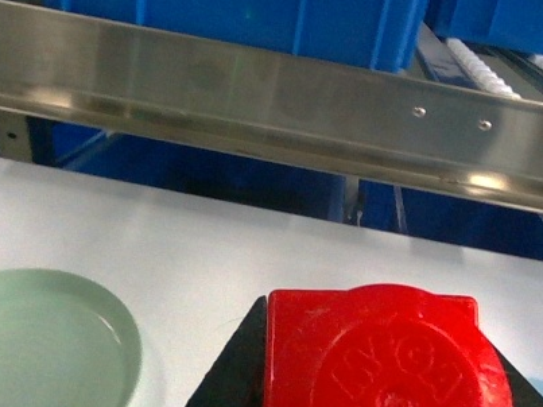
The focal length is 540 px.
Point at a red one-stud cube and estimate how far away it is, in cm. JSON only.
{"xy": [391, 392], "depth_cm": 6.6}
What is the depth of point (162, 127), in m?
0.493
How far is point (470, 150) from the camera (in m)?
0.472
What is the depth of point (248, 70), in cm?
45.5
